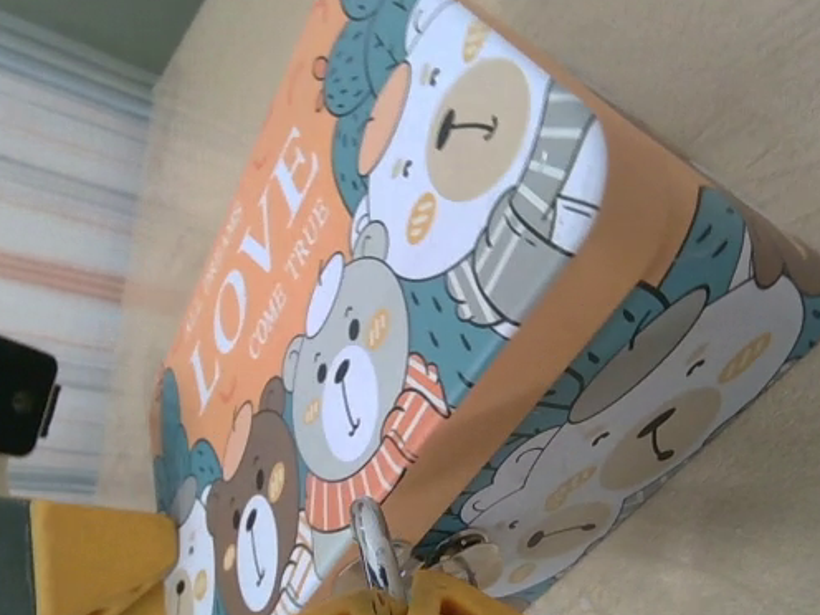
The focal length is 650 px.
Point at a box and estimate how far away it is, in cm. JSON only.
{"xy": [481, 311], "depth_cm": 9.4}
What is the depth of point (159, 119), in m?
0.70
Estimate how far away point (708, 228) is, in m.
0.09
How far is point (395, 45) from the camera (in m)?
0.13
